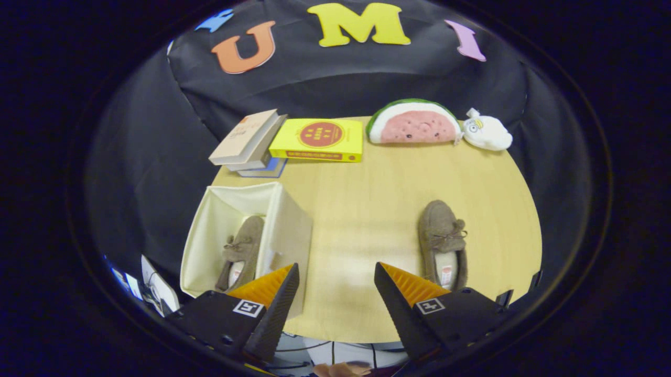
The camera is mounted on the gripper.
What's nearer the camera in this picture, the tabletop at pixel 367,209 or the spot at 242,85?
It's the tabletop at pixel 367,209.
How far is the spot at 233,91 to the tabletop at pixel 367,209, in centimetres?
About 86.3cm, straight-line.
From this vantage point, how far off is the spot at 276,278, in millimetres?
The depth is 108mm.
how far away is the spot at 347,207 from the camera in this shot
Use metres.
0.386m or so.
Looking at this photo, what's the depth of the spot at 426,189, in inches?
Around 15.2in.
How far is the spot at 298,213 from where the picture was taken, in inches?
It's about 11.4in away.
